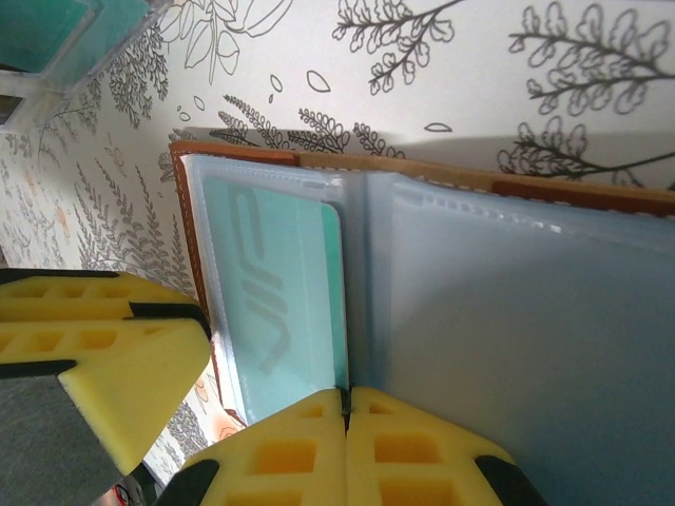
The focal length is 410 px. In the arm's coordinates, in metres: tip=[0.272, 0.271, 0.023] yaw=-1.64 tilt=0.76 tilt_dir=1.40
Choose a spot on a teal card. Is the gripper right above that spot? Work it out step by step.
Teal card: at (277, 241)
Going straight down, the gripper lands at: (361, 397)
Gap right in the picture ≈ -0.023 m
Gap up in the picture ≈ 0.034 m
Picture right, in the arm's axes = (cos(yaw), sin(yaw)) = (cos(-1.64), sin(-1.64)) = (-0.069, -0.998)
Picture up, in the arm's axes = (-sin(yaw), cos(yaw)) = (0.998, -0.069)
Move = gap right * picture right + gap up * picture up = -0.023 * (-0.069, -0.998) + 0.034 * (0.998, -0.069) = (0.036, 0.021) m
Target = tip + move = (0.272, 0.271) + (0.036, 0.021) = (0.308, 0.292) m
Length of the move = sqrt(0.036^2 + 0.021^2) = 0.042 m
Lined up (within 0.02 m)? 0.042 >= 0.02, so no
